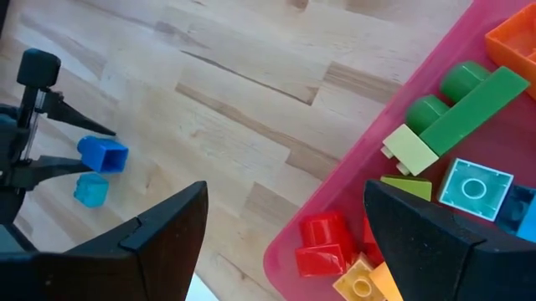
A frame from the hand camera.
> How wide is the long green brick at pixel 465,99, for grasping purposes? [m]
0.019 meters
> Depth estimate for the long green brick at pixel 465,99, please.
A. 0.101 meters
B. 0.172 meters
B. 0.172 meters
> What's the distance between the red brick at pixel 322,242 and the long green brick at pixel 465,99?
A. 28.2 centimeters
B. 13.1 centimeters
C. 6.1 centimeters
B. 13.1 centimeters
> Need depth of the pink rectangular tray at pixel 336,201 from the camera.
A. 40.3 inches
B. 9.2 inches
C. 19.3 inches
B. 9.2 inches
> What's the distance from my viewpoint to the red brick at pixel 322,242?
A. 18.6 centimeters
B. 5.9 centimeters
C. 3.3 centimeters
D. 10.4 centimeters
A. 18.6 centimeters
